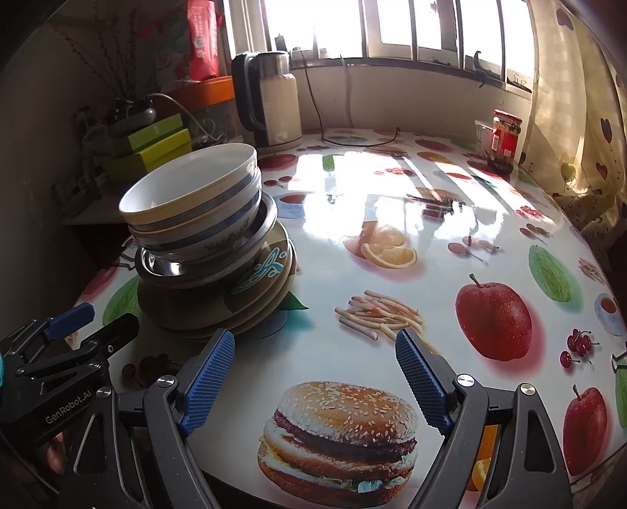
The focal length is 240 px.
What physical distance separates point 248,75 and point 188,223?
1.303 feet

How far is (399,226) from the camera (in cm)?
25.5

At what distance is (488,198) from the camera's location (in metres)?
0.294

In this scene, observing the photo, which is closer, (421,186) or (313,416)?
(313,416)

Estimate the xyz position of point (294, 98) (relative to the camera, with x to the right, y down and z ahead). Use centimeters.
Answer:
(-4.2, -38.0, 44.9)

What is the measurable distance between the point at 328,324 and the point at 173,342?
0.440ft

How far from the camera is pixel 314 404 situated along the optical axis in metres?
0.134

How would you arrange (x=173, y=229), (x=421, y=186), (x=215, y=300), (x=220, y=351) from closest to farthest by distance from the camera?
(x=220, y=351), (x=173, y=229), (x=215, y=300), (x=421, y=186)

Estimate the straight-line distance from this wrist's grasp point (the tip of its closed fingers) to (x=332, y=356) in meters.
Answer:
0.042

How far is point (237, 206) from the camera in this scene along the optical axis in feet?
0.462

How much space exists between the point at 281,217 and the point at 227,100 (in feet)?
1.817

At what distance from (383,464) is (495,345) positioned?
0.402 feet

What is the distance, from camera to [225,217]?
0.138 metres

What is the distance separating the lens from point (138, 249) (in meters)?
0.169

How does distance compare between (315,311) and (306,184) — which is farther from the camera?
(306,184)

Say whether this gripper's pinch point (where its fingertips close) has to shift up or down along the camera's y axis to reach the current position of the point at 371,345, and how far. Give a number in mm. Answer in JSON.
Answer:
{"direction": "down", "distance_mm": 20}

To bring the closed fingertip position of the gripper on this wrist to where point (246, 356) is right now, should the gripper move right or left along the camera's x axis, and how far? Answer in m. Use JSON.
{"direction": "left", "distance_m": 0.050}

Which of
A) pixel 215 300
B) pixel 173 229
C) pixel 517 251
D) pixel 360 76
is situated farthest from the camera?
pixel 360 76

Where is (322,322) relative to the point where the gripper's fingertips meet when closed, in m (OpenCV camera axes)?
(0.006, 0.006, 0.051)

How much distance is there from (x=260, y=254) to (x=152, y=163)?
427mm

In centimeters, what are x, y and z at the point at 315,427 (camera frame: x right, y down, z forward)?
(0.1, 9.8, 12.3)

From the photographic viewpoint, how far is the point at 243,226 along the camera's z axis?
0.511 ft

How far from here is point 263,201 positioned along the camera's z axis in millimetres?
192

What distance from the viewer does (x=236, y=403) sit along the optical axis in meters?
0.138

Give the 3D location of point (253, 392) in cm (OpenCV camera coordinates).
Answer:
(-4.1, 8.5, 14.4)

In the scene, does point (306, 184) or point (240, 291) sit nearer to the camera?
point (240, 291)

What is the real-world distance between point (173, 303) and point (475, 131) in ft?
2.630
